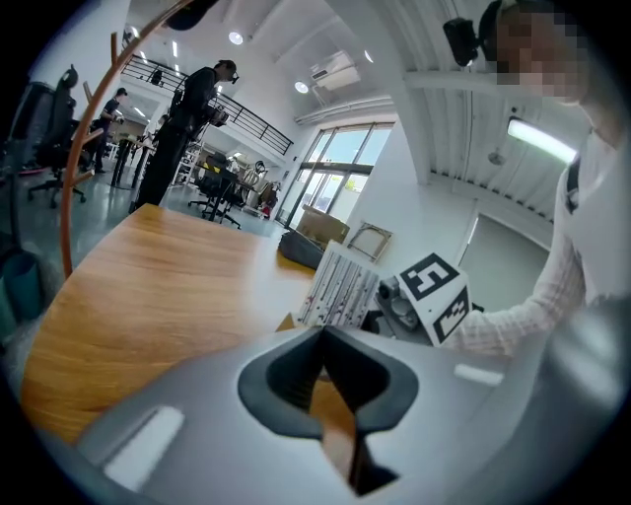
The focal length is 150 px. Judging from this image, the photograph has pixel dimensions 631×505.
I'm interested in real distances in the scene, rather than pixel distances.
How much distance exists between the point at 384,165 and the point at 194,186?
5996 mm

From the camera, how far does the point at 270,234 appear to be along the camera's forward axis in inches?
127.87

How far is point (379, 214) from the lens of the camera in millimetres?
2945

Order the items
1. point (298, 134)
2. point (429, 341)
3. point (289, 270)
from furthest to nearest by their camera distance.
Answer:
point (298, 134), point (289, 270), point (429, 341)

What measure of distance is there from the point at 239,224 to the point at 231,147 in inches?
188.95

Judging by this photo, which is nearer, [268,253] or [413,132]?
[268,253]

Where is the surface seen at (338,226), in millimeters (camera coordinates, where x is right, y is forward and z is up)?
(357, 2604, 462)

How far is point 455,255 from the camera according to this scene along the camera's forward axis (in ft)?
6.484

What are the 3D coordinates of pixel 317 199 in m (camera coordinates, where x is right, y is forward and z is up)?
(-0.020, 4.541, 1.664)

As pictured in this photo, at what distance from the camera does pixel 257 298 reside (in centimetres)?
32.1

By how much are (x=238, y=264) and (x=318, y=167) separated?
5237 mm

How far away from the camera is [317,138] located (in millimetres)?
5126

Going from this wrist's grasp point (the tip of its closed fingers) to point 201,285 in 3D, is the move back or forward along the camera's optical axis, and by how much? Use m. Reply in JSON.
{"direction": "forward", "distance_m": 0.144}

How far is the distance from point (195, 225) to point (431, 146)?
3017 millimetres

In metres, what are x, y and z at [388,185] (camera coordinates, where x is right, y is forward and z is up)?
(1.525, 2.896, 1.443)

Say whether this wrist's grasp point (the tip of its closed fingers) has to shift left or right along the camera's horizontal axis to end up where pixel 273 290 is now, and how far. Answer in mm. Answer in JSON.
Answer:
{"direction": "left", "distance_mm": 130}

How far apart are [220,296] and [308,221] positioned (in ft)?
9.333

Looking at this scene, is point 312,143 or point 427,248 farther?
point 312,143

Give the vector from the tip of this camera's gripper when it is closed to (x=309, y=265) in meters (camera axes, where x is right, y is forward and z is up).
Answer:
(-0.055, 0.618, -0.013)

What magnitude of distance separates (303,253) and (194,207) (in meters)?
2.900

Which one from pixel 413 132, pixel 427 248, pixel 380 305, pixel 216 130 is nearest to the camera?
pixel 380 305

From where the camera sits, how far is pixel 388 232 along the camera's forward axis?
272.0 centimetres

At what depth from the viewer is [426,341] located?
11.5 centimetres

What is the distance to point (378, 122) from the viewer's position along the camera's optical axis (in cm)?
358.6

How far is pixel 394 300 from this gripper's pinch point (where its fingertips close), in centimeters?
9.9

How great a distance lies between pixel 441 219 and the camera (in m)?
2.191
